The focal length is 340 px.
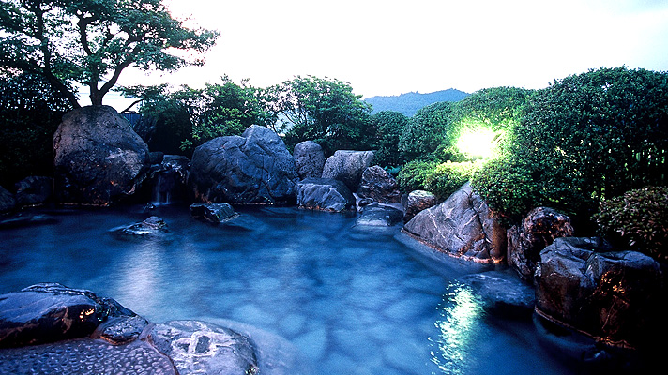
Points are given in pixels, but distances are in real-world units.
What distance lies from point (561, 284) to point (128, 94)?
17.1 m

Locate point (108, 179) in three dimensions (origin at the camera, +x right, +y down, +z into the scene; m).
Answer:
(-8.88, -0.31, 13.34)

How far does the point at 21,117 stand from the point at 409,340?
53.0 feet

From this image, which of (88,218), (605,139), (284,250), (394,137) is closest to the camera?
(605,139)

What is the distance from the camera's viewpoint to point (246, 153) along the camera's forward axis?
14.9 m

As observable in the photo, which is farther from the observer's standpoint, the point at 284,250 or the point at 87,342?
the point at 284,250

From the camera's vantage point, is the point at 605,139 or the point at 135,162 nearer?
the point at 605,139

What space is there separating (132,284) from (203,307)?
1.95m

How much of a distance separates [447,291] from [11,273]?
8.90 m

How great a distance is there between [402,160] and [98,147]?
1264 centimetres

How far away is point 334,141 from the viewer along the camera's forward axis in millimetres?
17984

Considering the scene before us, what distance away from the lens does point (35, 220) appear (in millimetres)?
10781

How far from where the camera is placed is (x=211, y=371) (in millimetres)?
3783

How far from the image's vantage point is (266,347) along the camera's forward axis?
15.4ft

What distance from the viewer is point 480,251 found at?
8094 millimetres

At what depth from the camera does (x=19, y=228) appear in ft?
32.7

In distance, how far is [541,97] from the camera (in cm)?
744

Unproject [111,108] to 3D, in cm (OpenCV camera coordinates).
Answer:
(-943, -336, 1436)

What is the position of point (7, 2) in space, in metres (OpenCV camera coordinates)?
(-11.64, -6.59, 12.07)

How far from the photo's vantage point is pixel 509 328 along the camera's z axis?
5.28 meters

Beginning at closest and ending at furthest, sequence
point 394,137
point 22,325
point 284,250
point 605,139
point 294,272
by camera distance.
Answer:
1. point 22,325
2. point 605,139
3. point 294,272
4. point 284,250
5. point 394,137

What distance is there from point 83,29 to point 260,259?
13.0 metres

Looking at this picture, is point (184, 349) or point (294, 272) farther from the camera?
point (294, 272)
